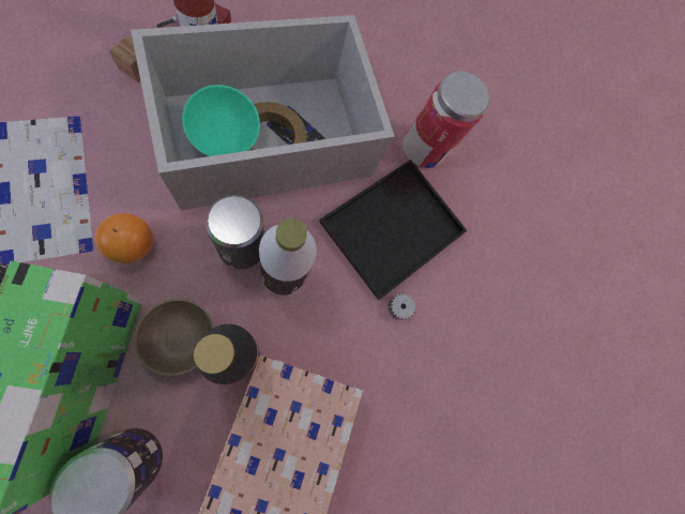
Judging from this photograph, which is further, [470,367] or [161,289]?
[470,367]

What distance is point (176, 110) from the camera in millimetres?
580

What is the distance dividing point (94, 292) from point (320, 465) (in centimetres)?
31.2

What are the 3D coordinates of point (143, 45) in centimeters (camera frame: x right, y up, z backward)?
(-25.0, 26.7, -47.2)

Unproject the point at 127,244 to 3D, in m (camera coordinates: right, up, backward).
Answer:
(-0.269, 0.015, -0.468)

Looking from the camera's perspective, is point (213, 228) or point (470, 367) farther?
point (470, 367)

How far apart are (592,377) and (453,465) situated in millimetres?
278

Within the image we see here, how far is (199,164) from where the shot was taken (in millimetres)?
445

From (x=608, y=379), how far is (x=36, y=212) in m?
0.894

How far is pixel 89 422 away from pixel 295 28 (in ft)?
1.845

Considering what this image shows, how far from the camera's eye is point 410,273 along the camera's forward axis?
22.71 inches

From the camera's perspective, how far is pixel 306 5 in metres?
0.682

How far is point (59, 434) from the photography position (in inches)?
14.26

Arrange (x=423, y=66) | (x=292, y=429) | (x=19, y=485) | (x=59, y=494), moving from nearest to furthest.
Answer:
(x=19, y=485) < (x=59, y=494) < (x=292, y=429) < (x=423, y=66)

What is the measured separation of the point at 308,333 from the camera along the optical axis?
53.8 centimetres

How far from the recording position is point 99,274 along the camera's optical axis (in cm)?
50.5

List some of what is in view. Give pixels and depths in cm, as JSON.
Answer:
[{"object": "box", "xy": [55, 373], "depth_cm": 33.2}, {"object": "bottle", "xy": [287, 257], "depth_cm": 38.3}, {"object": "can", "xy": [236, 230], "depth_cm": 43.1}, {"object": "bowl", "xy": [171, 335], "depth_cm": 49.9}]

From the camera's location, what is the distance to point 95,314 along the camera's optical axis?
0.383 metres
